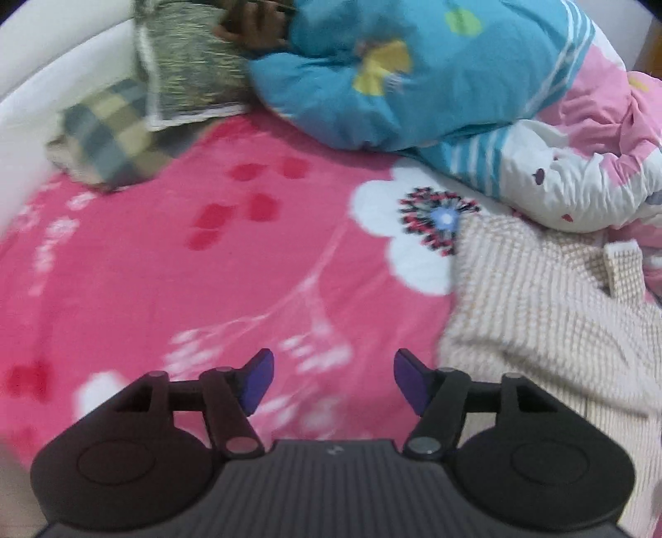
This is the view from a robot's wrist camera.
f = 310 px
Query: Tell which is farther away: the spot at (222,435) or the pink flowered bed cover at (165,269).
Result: The pink flowered bed cover at (165,269)
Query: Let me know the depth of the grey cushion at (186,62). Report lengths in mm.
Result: 341mm
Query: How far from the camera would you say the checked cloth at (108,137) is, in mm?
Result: 334mm
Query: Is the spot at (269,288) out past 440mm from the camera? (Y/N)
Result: N
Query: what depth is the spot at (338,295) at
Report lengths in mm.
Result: 313mm
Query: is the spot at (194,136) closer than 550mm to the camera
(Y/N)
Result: Y
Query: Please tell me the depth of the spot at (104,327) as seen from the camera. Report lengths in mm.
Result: 260mm
